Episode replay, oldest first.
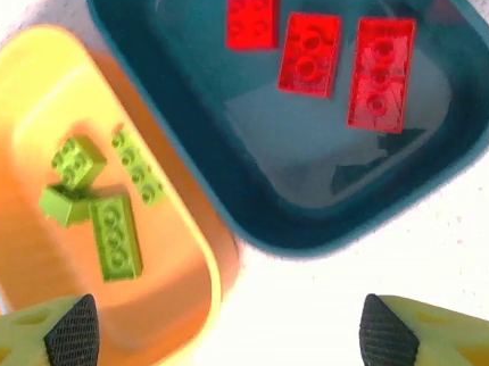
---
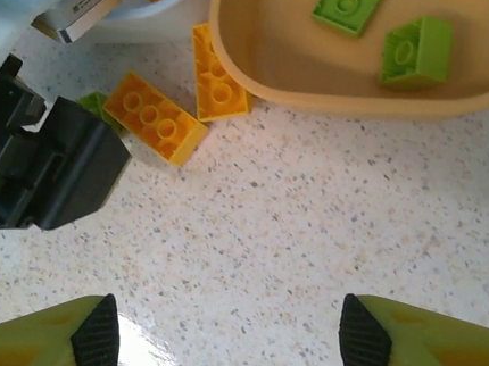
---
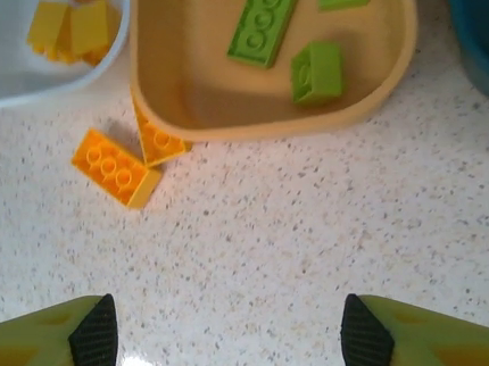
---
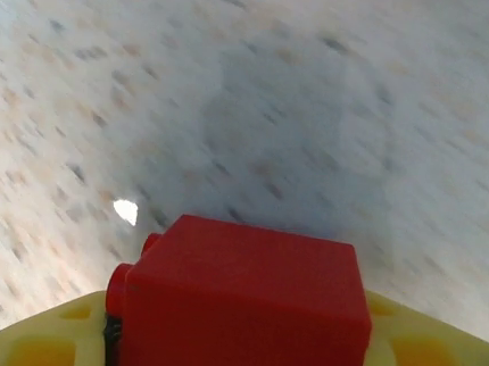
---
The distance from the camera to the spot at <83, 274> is 11.3 centimeters.
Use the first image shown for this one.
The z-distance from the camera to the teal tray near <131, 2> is 31.1 centimeters.
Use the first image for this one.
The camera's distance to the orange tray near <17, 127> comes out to 37.4 centimeters.
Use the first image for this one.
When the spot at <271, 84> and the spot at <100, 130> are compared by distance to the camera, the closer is the spot at <271, 84>.
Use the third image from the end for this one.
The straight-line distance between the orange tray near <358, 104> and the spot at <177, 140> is 11.9 centimeters.
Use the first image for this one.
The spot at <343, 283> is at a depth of 30.2 centimeters.
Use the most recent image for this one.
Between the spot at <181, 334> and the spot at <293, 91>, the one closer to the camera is the spot at <181, 334>.
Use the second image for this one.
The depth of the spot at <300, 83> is 27.5 centimeters.
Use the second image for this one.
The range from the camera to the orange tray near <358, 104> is 20.4 centimeters.
